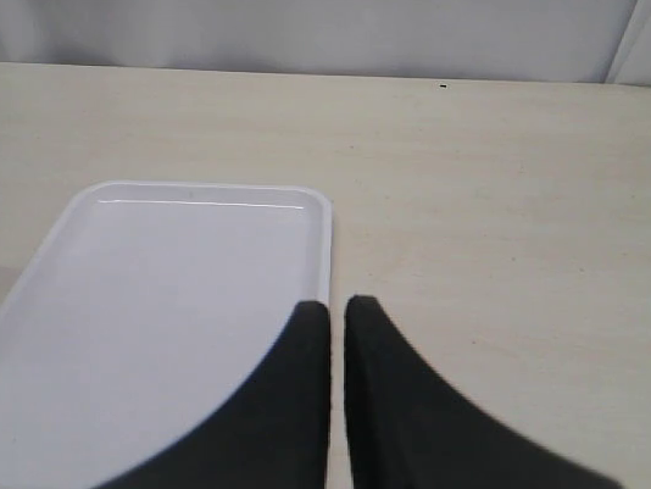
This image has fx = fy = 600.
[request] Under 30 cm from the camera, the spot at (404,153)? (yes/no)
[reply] no
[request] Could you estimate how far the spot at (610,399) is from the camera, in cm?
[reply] 34 cm
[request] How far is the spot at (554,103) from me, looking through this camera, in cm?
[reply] 62 cm
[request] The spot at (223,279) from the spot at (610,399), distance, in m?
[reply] 0.24 m
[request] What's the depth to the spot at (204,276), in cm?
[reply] 41 cm
